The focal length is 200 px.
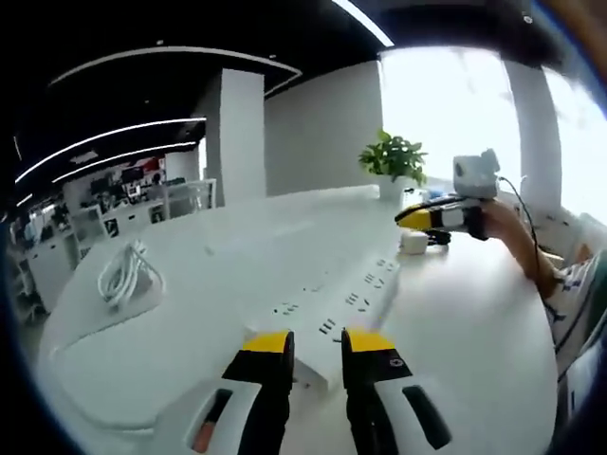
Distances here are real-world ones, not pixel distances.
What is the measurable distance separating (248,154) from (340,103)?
59.33 inches

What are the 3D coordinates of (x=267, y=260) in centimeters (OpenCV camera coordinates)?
(-7.0, 3.5, 30.4)

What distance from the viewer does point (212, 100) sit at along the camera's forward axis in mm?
2134

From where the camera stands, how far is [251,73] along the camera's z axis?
223.7 centimetres

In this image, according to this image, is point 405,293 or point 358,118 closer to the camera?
point 405,293

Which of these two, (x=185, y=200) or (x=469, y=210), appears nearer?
(x=469, y=210)

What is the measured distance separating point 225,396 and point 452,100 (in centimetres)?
256.2

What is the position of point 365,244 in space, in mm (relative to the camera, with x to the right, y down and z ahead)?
(101, 13, 377)

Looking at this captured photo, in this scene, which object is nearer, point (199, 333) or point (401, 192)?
point (199, 333)

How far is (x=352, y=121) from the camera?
238.0 cm

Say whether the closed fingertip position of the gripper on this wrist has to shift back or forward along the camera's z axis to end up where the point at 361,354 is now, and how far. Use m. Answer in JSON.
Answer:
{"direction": "back", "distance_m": 0.043}

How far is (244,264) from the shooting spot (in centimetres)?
28.7

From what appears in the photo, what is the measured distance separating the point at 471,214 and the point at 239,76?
130.41 inches

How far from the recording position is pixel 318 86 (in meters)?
2.534

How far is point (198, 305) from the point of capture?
0.629 ft

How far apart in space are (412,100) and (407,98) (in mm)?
66

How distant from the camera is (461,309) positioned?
189mm

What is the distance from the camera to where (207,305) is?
0.636ft

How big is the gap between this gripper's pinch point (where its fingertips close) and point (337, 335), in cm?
3.6

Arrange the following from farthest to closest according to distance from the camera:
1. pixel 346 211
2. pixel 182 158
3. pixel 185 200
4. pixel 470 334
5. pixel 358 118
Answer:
1. pixel 182 158
2. pixel 358 118
3. pixel 185 200
4. pixel 346 211
5. pixel 470 334

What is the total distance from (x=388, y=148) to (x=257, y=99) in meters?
2.632

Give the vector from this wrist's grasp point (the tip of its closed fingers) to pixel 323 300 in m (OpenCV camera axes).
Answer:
(0.013, 0.009, 0.059)

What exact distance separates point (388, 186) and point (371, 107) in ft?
6.275

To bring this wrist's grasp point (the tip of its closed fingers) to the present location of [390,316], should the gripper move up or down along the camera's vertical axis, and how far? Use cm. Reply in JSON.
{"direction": "down", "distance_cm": 3.5}

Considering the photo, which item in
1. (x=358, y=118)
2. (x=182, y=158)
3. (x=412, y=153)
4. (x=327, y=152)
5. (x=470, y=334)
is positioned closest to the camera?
(x=470, y=334)

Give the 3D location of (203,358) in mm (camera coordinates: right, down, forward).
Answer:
(-93, 103, 129)

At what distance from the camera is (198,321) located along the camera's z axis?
0.553 feet
